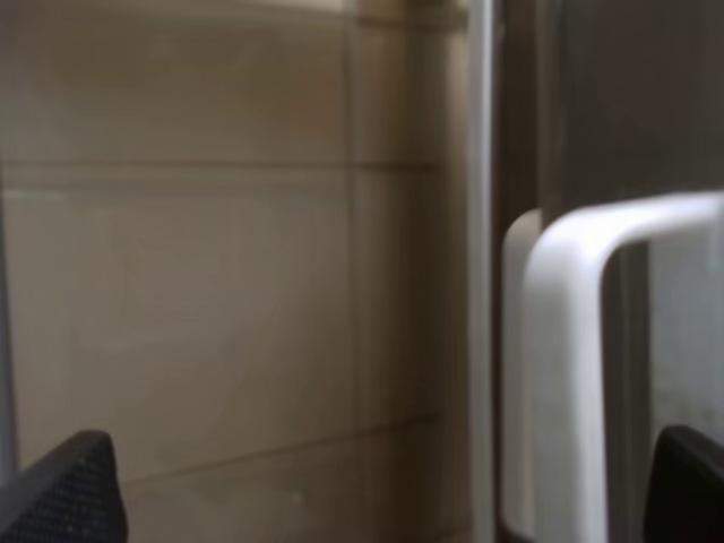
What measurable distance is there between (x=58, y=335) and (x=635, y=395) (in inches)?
8.34

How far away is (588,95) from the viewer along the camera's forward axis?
225 millimetres

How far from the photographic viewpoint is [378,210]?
337 millimetres

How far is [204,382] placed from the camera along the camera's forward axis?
0.305 m

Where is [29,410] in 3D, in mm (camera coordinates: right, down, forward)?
(-130, 53, 271)

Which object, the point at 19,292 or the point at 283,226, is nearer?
the point at 19,292

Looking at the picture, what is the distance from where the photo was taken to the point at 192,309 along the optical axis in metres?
0.298

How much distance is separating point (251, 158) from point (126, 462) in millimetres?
140

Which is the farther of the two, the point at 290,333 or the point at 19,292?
the point at 290,333

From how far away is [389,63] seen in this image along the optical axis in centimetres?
32.8

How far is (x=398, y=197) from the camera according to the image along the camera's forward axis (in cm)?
34.1

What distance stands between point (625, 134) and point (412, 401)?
19.2 centimetres

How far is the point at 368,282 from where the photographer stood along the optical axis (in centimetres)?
33.9

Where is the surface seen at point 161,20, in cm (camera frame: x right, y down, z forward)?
(-8.1, -10.0, 27.6)

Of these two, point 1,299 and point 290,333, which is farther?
point 290,333

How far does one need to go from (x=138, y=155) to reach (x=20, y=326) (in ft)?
0.262

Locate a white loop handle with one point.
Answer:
(566,375)

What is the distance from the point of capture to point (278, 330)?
319mm
